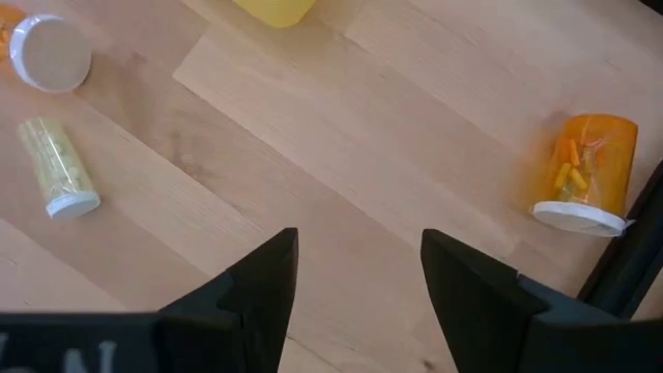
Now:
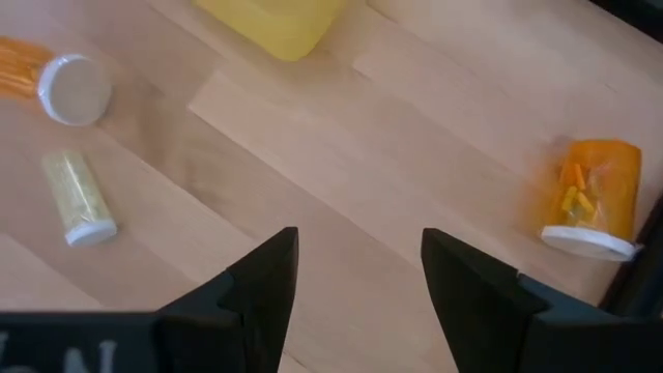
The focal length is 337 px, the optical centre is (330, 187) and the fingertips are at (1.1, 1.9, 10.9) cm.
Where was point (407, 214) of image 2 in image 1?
[405, 193]
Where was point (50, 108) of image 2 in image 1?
[23, 71]
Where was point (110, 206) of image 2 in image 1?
[93, 177]
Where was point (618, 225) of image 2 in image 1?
[611, 201]
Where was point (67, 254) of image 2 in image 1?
[49, 226]
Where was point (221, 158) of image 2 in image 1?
[209, 130]
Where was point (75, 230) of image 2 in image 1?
[55, 201]
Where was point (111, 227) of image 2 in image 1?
[94, 199]
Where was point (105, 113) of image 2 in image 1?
[85, 80]
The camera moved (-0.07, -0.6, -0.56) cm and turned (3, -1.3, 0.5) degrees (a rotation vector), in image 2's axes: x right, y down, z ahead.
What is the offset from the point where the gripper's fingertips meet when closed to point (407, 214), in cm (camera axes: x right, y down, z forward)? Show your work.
Same point in image 1: (405, 193)
Lens distortion: small
With the camera's turn undone = (405, 193) rotated by (-3, 1.3, -0.5) degrees = (413, 210)
Shift in x = 413 − 407 = 6 px, too small to triangulate
Depth ≈ 23.9 cm
Right of the camera = (x − centre x) × depth / focal length = (407 − 330) × 23.9 / 337 = 5.5 cm
Down from the camera = (y − centre y) × depth / focal length = (214 − 187) × 23.9 / 337 = 1.9 cm
Offset = (right, down, depth) − fingertips = (5.5, 1.9, 23.9) − (1.1, 1.9, 10.9) = (4.4, 0.0, 13.0) cm
Is that point where the fingertips would close? no
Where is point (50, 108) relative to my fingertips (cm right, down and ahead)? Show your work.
Same point in image 1: (23, 71)
Lens distortion: small
With the camera's turn undone = (23, 71) rotated by (-3, 1.3, -0.5) degrees = (41, 95)
Shift in y = 95 − 108 = -13 px
Pixels from centre = 95 − 187 = -92 px
Depth = (focal length × move down − pixels from centre × move ahead) / shift = (337 × (-0.6) − (-92) × (-0.56)) / (-13) = (-202.2 − 51.52) / (-13) = -253.72 / (-13) = 19.5 cm
Right of the camera ≈ -16.4 cm
Down from the camera ≈ -4.7 cm
Offset = (right, down, depth) − fingertips = (-16.4, -4.7, 19.5) − (1.1, 1.9, 10.9) = (-17.5, -6.6, 8.6) cm
Is that point where the fingertips would close? no
